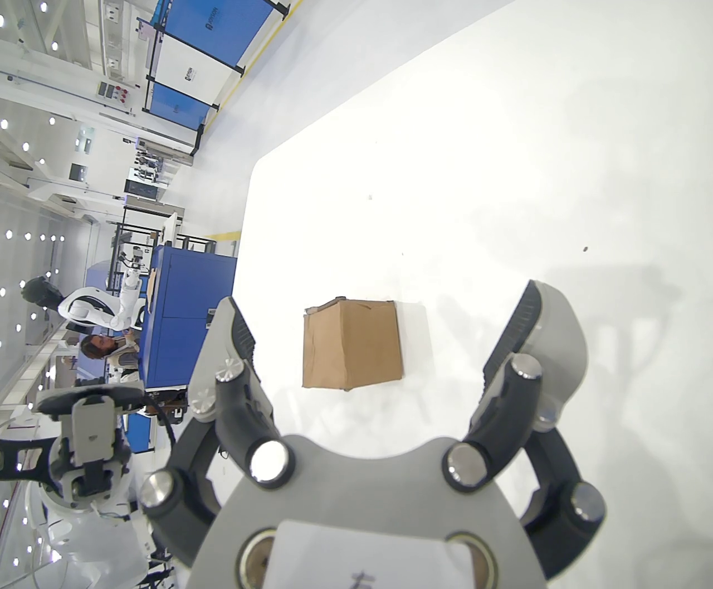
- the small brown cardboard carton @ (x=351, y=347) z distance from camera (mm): 262
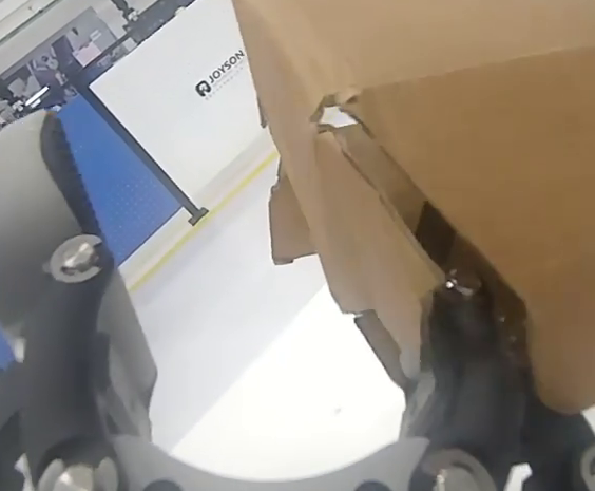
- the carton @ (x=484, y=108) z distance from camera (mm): 87
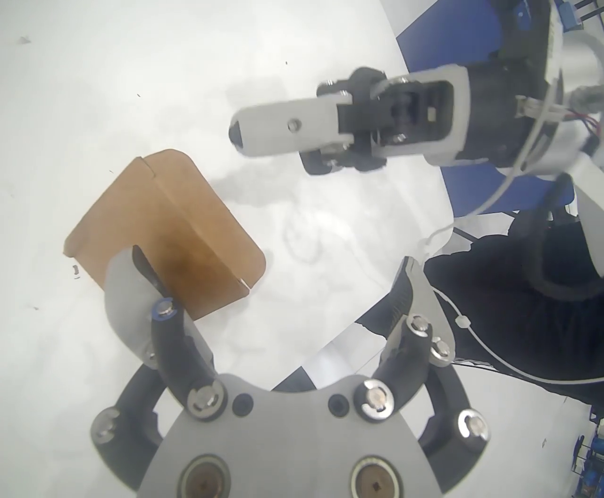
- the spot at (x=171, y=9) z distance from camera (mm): 213
